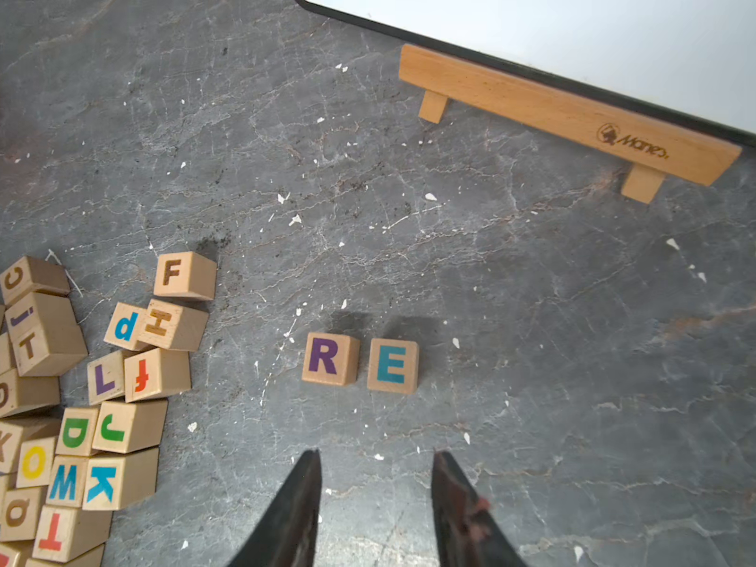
Which way is the whiteboard at x=743, y=64 from the gripper, left or right?
right

In the approach direction, what's the distance between the fingertips and the whiteboard at x=743, y=64, in centimeters?
11.2

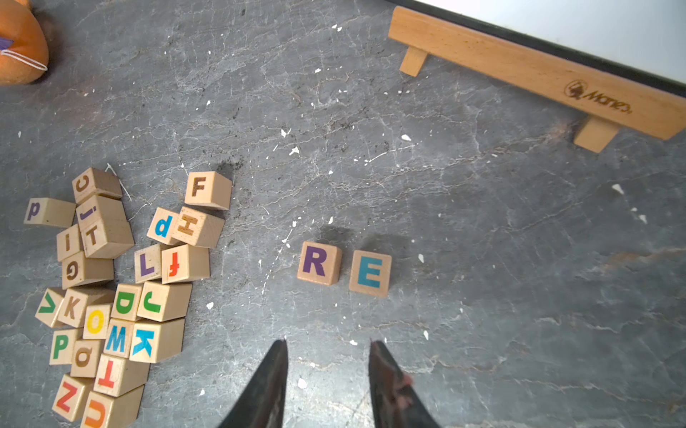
Which way is the whiteboard at x=615, y=36 from the gripper, left or right?
right

In the approach direction, what's the distance between the fingertips and the whiteboard at x=615, y=36, in centimeters?
10.9

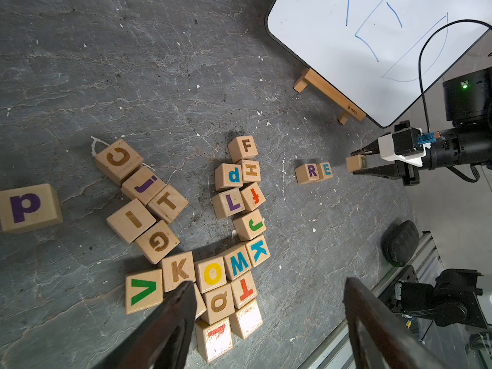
Which way is the grey stone slab at x=154, y=72 from the gripper, left or right?
left

In the approach direction, what's the distance between the fingertips and the grey stone slab at x=154, y=72, in centimeters?
25.3

